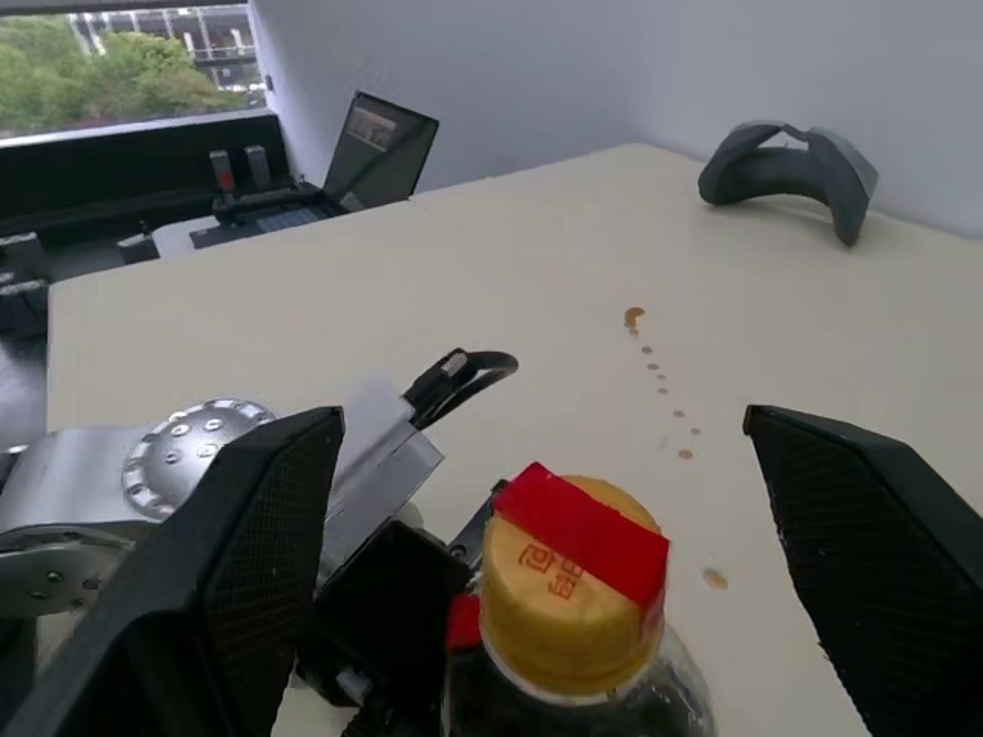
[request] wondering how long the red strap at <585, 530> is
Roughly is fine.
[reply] 1 in.
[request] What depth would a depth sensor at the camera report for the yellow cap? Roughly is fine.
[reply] 3 in.
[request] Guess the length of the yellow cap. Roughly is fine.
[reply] 1 in.
